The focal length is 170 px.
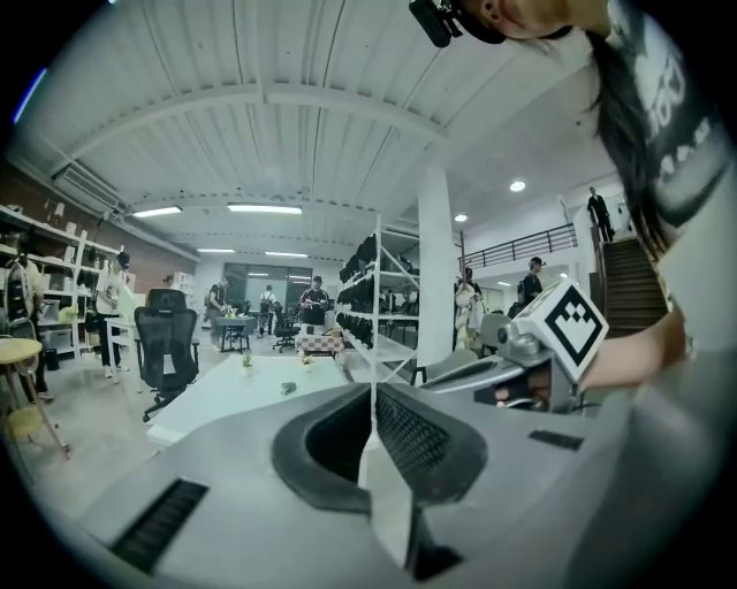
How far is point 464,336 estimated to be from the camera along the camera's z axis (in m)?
1.57

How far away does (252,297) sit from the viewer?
4636 mm

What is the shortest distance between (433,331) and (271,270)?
16.370 feet

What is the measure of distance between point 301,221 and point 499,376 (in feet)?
13.90

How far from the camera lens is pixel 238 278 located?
455.2cm

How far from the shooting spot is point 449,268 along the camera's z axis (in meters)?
1.58

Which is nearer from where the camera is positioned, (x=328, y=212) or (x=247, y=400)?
(x=247, y=400)

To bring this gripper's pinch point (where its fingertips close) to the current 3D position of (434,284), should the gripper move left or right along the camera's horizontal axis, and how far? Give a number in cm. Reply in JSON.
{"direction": "right", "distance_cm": 60.0}

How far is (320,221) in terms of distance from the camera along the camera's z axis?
11.957 ft

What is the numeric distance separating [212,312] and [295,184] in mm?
3150

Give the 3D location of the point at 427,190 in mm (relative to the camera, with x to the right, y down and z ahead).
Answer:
(622, -1124, 1645)

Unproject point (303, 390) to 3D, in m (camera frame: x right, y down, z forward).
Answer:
(-0.263, 0.382, 0.614)

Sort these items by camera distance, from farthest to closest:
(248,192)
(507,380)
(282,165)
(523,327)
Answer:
(248,192)
(282,165)
(523,327)
(507,380)

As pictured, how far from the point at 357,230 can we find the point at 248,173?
265.5cm

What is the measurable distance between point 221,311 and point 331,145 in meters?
3.81

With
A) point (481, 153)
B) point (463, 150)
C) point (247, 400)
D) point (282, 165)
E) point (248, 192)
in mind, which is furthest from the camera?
point (248, 192)

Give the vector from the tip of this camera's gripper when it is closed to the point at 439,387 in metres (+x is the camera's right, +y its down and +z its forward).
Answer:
(0.062, 0.039, 0.045)

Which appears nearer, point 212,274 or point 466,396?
point 466,396

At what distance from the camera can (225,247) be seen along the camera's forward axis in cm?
425.9

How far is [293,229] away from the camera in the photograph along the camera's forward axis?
13.111ft

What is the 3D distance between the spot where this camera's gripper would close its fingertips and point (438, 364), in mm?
1483

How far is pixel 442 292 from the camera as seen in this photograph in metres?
1.55

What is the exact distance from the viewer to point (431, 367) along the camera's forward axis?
1.37 meters

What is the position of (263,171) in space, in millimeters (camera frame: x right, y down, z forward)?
(-1545, -1788, 1970)

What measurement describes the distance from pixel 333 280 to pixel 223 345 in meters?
3.34

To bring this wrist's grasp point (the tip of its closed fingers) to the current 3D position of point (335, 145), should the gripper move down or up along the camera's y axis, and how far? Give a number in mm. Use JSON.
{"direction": "up", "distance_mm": 1828}

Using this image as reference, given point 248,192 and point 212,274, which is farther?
point 212,274
